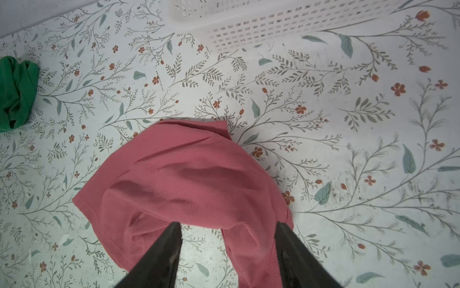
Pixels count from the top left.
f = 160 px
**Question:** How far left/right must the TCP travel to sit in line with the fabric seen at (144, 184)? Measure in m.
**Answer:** 0.143 m to the left.

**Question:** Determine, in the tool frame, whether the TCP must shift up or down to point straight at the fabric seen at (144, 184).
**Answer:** Down.

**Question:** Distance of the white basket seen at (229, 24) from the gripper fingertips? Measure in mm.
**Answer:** 203 mm.

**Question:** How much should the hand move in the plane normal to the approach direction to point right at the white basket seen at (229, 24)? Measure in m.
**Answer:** 0.004 m to the right / 0.116 m up.

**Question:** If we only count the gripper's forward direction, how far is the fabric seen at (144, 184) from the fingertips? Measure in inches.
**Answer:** 6.2 in.

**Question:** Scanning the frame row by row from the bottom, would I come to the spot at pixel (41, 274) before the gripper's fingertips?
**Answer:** Yes.

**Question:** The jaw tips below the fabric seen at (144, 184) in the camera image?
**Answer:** Yes.

